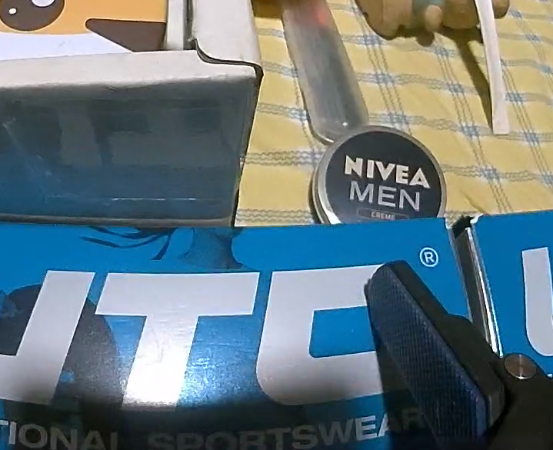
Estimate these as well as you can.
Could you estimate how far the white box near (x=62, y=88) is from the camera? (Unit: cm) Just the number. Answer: 7.7
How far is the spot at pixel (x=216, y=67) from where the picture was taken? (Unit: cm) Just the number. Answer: 8.3
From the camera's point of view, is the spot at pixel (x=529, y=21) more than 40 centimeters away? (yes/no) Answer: no
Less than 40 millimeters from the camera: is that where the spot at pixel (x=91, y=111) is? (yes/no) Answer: no
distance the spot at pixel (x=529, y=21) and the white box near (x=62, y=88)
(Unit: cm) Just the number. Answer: 34.9
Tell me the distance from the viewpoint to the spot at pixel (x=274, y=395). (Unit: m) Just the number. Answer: 0.105
